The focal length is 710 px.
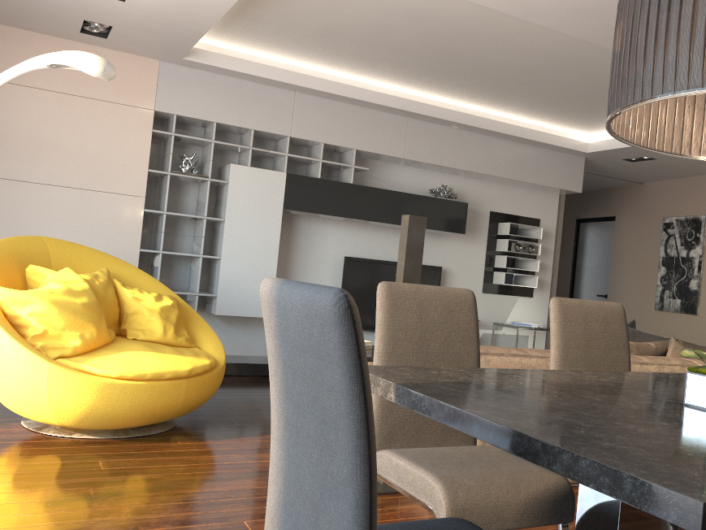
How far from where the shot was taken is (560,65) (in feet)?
17.4

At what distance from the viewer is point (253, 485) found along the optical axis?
3.22 meters

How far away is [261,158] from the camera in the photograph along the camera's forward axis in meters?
6.65

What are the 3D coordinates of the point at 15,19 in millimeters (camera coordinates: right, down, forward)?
(-2338, -1720, 5296)

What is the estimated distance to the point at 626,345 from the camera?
262 centimetres

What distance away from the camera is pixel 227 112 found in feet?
20.2

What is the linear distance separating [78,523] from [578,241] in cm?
910

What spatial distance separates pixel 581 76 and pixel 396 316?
4015 millimetres

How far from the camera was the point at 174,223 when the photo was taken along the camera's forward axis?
20.9 ft

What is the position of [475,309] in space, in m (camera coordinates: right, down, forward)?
(0.41, 0.15, 2.36)

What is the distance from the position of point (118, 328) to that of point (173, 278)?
196cm

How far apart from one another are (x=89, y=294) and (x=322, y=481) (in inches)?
129

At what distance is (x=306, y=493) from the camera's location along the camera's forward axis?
1.12 meters

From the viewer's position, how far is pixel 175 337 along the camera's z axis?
4.41 m

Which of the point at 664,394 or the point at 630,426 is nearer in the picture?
the point at 630,426

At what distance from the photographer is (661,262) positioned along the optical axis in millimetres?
8531

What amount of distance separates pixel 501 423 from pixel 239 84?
5450 millimetres

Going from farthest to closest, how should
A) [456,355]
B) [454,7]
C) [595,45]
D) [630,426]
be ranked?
[595,45]
[454,7]
[456,355]
[630,426]

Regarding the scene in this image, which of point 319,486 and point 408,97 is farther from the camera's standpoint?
point 408,97

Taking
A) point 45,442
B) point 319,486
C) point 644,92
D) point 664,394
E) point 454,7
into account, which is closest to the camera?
point 319,486

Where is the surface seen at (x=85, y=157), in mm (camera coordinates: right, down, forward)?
(-2025, -823, 5726)

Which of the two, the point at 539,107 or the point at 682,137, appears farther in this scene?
the point at 539,107

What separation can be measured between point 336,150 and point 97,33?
2275mm
